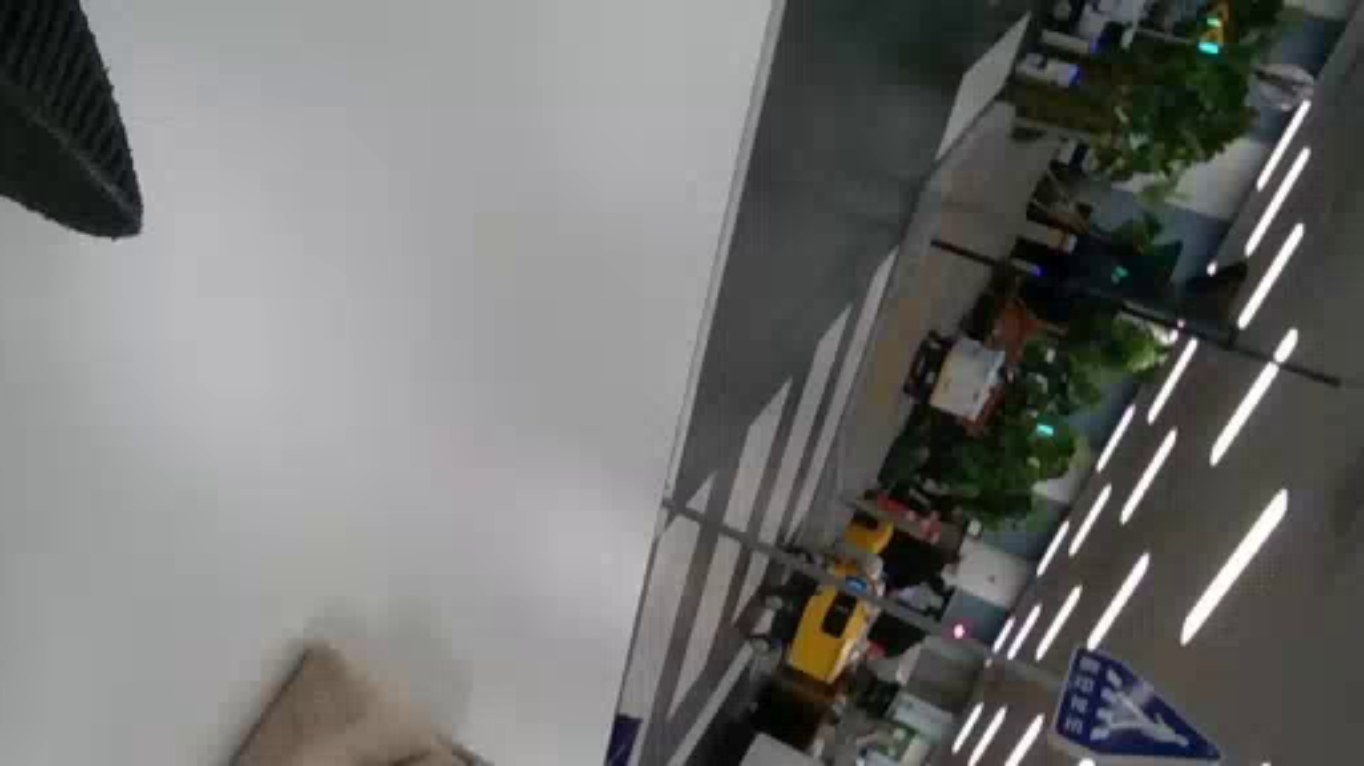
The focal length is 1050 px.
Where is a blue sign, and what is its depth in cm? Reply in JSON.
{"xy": [1118, 722], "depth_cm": 321.5}
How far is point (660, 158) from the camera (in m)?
0.51
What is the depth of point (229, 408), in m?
0.31
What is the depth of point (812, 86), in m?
3.52
